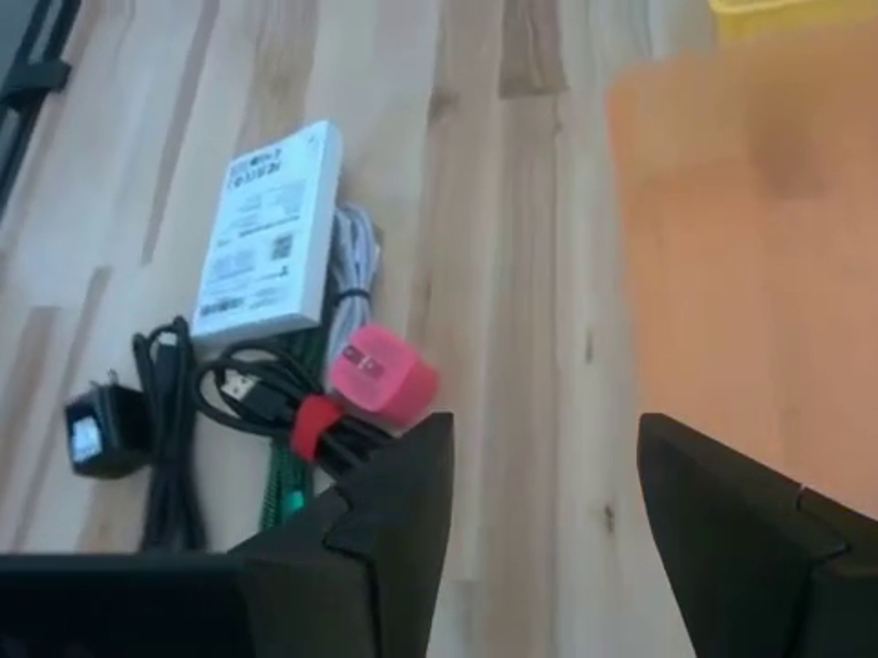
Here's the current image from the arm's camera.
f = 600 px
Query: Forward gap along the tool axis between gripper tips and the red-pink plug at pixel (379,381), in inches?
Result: Ignoring sideways offset, the red-pink plug at pixel (379,381) is ahead of the fingertips along the gripper's axis by 5.6in.
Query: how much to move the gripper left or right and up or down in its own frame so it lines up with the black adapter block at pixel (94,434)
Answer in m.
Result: Aligning the claw with the black adapter block at pixel (94,434) in the end effector's frame takes 0.210m left and 0.095m down.
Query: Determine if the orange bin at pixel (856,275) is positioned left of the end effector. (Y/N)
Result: N
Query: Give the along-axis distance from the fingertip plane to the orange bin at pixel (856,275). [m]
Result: Counting only the direction the gripper points, the orange bin at pixel (856,275) is ahead of the jaw tips by 0.164m.
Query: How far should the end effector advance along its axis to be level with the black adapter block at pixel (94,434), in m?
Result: Measured along the approach axis, the fingertips are short of the black adapter block at pixel (94,434) by 0.163m.
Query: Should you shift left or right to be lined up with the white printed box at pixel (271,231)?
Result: The side of the gripper that the white printed box at pixel (271,231) is on is the left.
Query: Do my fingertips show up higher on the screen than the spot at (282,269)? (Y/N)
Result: N.
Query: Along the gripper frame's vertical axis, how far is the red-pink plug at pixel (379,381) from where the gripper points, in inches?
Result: The up/down offset of the red-pink plug at pixel (379,381) from the tool axis, in the gripper's own frame, is 2.2in down.
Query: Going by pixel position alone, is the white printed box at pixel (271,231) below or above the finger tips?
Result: The white printed box at pixel (271,231) appears above the finger tips in the frame.
